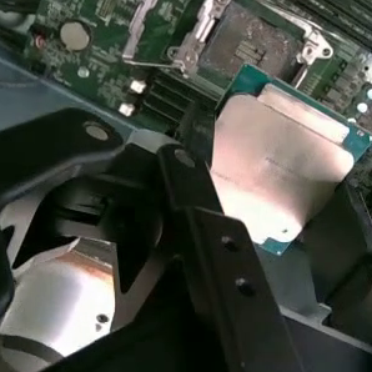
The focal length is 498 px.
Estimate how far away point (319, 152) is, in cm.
14.2
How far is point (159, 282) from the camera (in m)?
0.092
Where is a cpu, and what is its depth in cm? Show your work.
Position in the image: (279, 168)
Endpoints: (215, 123), (329, 199)
Span in the image = √((329 - 215)² + (199 - 123)²) = 137 px
Actual span ≈ 4.2 cm
Distance = focal length × actual span / span in the image = 498 × 4.2 / 137 = 15.3 cm
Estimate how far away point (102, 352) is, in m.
0.066
